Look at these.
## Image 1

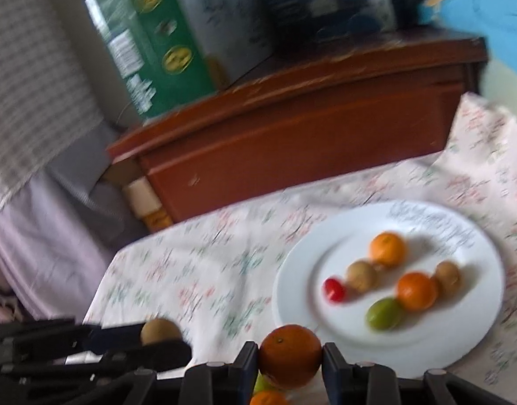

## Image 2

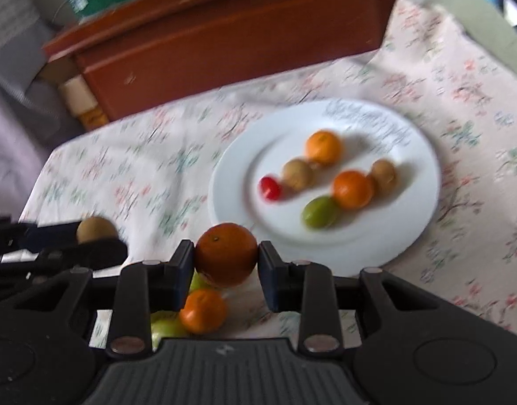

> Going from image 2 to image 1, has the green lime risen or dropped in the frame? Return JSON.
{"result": "dropped"}
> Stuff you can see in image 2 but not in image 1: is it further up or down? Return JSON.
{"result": "down"}
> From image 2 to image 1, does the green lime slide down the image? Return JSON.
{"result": "yes"}
